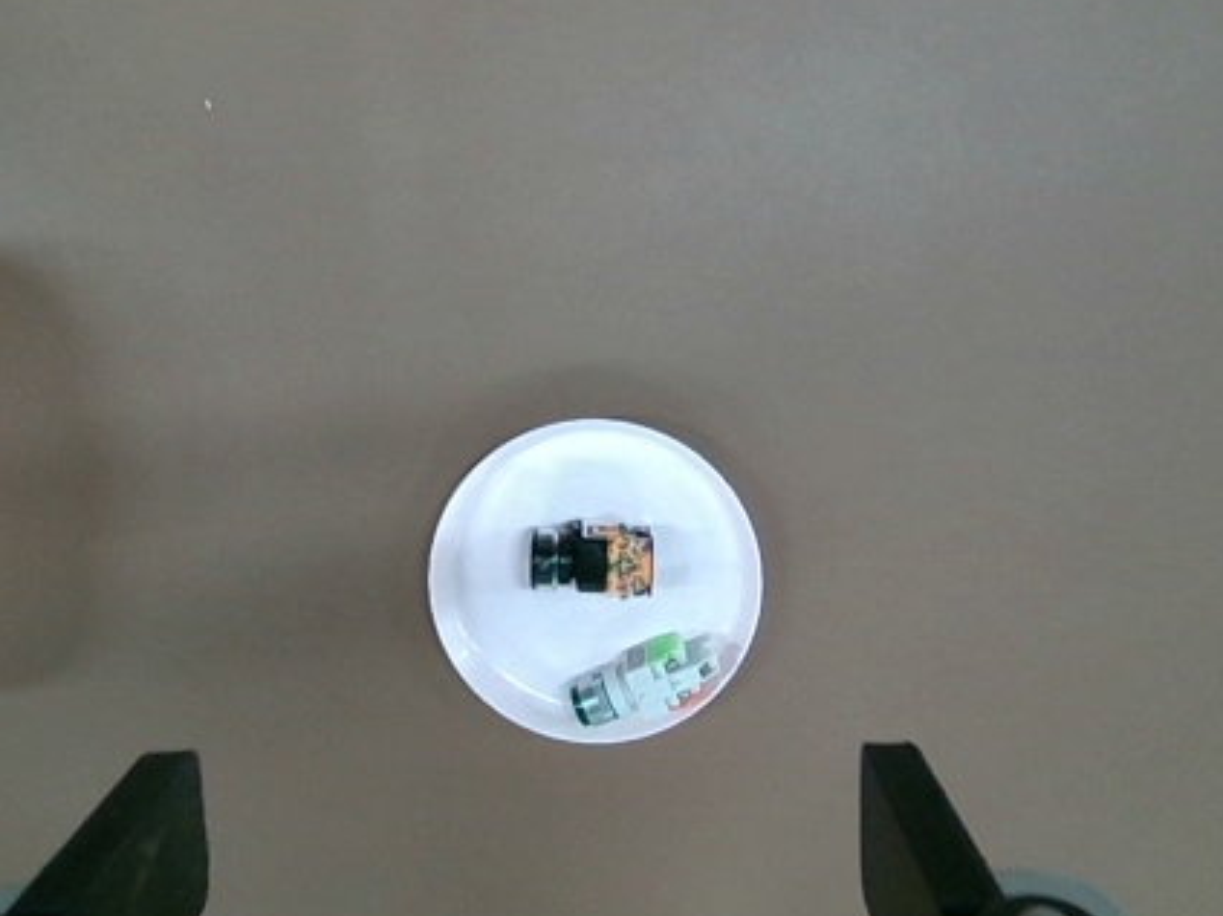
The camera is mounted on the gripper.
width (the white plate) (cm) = 18
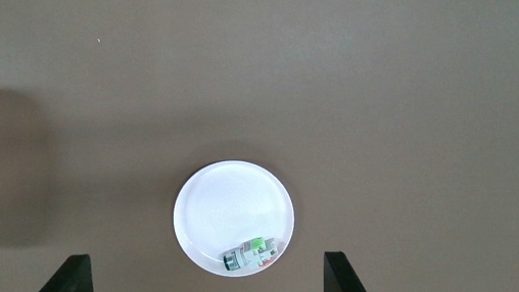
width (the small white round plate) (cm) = 18
